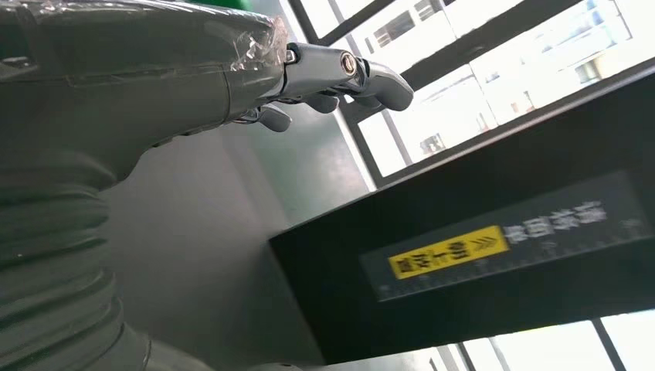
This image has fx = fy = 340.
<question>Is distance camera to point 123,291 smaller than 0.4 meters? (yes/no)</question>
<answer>yes</answer>
